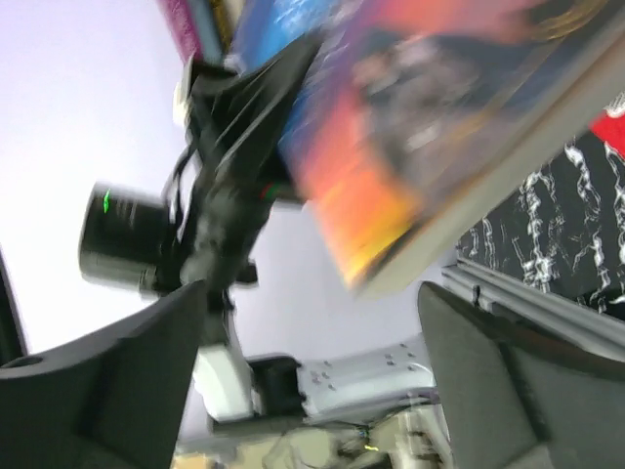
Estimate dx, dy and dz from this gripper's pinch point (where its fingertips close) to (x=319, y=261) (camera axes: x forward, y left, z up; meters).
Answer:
(0.680, -0.009, -0.030)

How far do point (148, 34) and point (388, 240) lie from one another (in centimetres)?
78.9

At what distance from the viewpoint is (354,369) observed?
508mm

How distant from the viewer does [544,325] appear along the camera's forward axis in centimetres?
52.2

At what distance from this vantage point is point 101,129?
0.75 meters

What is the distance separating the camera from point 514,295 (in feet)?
1.93

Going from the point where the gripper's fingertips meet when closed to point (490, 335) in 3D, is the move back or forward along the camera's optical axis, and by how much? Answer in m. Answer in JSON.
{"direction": "back", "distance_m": 0.061}

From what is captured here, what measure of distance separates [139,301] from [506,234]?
2.346 ft

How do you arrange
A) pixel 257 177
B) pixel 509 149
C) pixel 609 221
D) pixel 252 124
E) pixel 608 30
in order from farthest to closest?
pixel 609 221 → pixel 257 177 → pixel 252 124 → pixel 509 149 → pixel 608 30

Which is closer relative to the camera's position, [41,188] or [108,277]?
[108,277]

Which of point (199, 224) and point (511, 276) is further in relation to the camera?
point (511, 276)

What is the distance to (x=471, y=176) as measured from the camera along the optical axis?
119mm

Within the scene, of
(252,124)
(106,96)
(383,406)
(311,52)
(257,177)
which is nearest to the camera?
(311,52)

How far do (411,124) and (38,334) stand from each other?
94.1cm

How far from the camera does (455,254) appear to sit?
2.636ft

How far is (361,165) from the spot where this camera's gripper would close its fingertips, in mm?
53

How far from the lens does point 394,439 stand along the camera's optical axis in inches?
57.33

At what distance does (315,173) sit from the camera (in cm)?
17.8

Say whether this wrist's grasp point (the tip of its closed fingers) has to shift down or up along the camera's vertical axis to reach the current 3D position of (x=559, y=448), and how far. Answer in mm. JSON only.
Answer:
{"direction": "down", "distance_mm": 17}

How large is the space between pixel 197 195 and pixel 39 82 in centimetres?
69.5

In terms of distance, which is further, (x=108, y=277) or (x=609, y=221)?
(x=609, y=221)

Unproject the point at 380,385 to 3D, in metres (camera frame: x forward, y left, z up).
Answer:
(0.490, -0.082, -0.189)

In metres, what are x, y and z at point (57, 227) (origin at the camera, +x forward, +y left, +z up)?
(0.767, 0.525, 0.023)

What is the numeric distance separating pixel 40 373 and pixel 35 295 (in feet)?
2.98

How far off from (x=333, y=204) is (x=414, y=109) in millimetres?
53

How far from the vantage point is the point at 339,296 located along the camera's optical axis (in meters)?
0.84

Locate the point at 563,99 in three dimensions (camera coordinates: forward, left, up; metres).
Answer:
(0.102, -0.067, 0.038)
